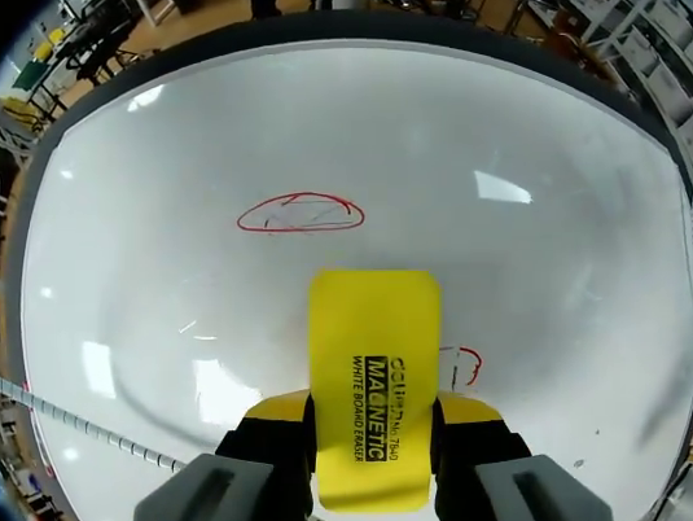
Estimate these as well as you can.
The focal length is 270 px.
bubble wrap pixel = Can't see any bubble wrap
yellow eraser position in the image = [374, 349]
